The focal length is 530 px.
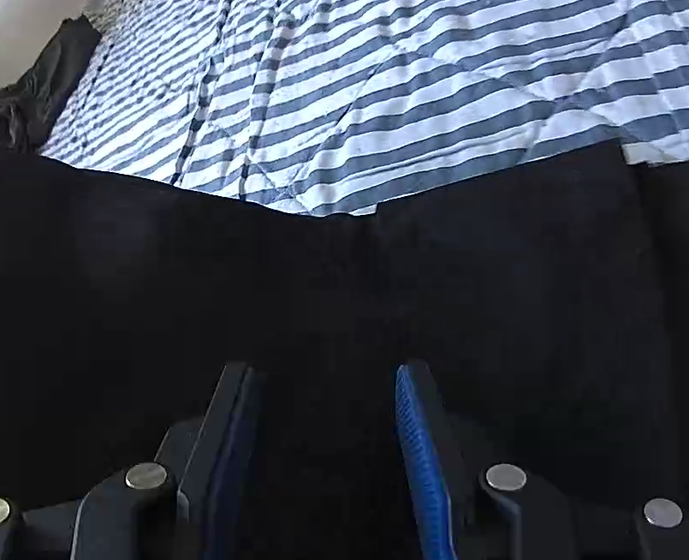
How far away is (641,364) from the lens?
121 millimetres

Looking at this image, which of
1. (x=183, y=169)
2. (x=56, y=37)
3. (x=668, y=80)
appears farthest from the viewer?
(x=56, y=37)

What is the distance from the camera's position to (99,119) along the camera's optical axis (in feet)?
1.48

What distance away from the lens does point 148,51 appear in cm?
45.8

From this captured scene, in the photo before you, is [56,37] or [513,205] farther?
[56,37]

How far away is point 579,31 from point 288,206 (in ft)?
0.49

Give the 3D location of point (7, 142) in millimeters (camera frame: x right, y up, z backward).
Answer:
(-408, 159, -529)

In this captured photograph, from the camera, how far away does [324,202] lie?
0.734 feet

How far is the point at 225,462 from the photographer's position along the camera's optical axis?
0.255 feet

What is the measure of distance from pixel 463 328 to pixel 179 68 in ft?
1.13

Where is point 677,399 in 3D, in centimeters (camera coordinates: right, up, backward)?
(8.5, -3.2, -11.3)

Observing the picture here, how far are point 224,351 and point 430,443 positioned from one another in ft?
0.29

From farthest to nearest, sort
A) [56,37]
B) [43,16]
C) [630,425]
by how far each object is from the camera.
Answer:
1. [43,16]
2. [56,37]
3. [630,425]

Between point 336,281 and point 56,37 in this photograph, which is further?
point 56,37

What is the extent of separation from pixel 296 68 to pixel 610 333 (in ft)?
0.74

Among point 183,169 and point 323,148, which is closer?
point 323,148

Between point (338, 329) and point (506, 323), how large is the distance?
54mm

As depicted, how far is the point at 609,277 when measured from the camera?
5.27 inches

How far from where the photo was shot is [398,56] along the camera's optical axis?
0.776ft

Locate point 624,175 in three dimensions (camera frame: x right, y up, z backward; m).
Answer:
(0.085, 0.030, -0.142)

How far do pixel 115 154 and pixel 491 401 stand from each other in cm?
35.6

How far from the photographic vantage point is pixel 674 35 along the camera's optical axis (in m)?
0.16

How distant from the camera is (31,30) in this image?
29.88 inches
